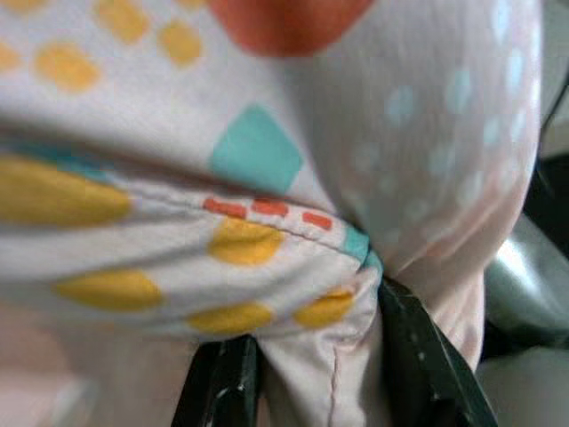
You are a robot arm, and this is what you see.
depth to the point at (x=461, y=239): 0.086 m
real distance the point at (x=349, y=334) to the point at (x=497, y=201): 0.043 m
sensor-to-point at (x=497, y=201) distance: 0.079 m
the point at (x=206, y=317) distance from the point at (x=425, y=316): 0.046 m
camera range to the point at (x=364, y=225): 0.078 m
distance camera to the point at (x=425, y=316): 0.078 m
